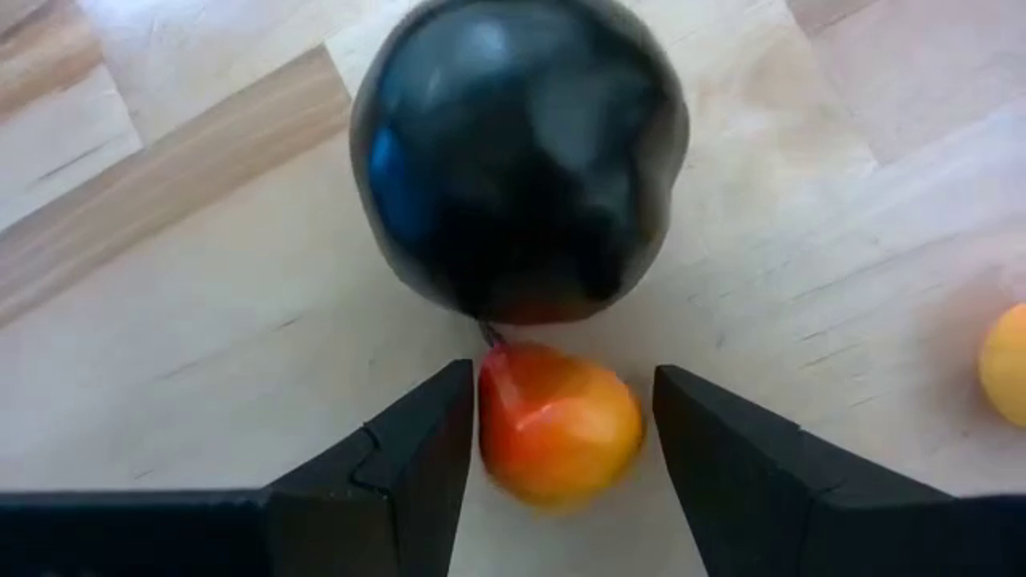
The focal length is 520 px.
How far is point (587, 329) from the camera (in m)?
0.115
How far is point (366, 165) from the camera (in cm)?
7.5
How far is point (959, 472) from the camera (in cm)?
10.6
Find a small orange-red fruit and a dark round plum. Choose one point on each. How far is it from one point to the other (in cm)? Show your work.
Small orange-red fruit: pixel (497, 425), depth ≈ 9.6 cm
Dark round plum: pixel (517, 151), depth ≈ 6.9 cm
Gap across the image ≈ 4.3 cm
Depth gap = 9.6 - 6.9 = 2.7 cm
Total distance = √(gap across the image² + depth gap²) = √(4.3² + 2.7²) = 5.1 cm
